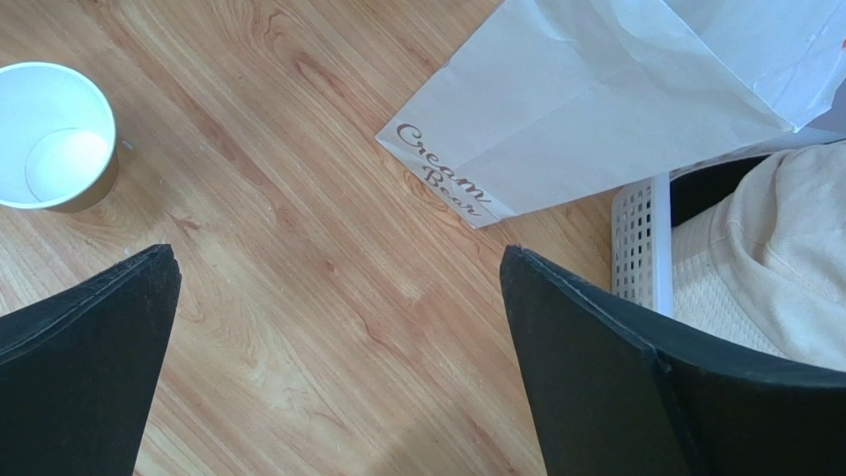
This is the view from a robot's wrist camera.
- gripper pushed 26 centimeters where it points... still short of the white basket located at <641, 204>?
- No.
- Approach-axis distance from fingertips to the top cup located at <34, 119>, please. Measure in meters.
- 0.199 meters.
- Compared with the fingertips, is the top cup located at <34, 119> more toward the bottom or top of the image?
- Top.
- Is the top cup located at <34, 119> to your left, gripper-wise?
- Yes.
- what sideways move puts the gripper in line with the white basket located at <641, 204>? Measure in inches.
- Right 8.8 inches.
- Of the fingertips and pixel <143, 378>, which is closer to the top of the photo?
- The fingertips.
